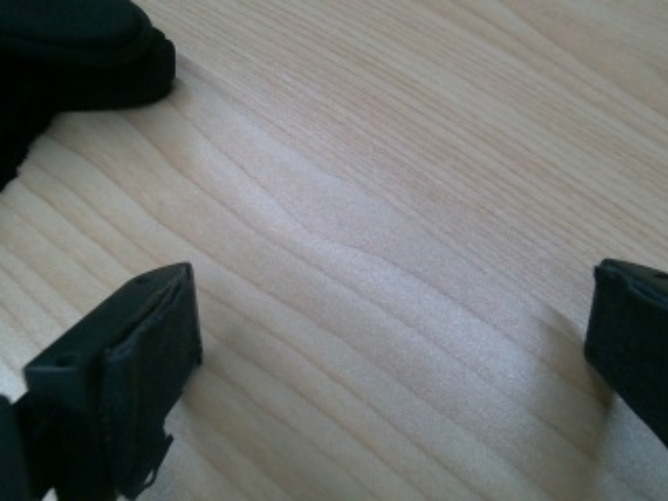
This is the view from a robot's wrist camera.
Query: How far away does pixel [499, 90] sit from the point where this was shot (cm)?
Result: Its depth is about 13.9 centimetres.
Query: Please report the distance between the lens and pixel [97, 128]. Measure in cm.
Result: About 13.4 centimetres from the camera.
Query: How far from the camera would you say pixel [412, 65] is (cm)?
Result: The camera is 14.4 centimetres from pixel [412, 65].
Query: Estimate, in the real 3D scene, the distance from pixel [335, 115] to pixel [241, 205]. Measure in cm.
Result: The distance is about 4.0 centimetres.
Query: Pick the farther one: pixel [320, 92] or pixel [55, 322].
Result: Pixel [320, 92] is the farther one.
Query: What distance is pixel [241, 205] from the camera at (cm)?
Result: Maybe 12.0 centimetres.
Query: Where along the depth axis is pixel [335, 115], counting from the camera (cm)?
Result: Approximately 13.5 centimetres.
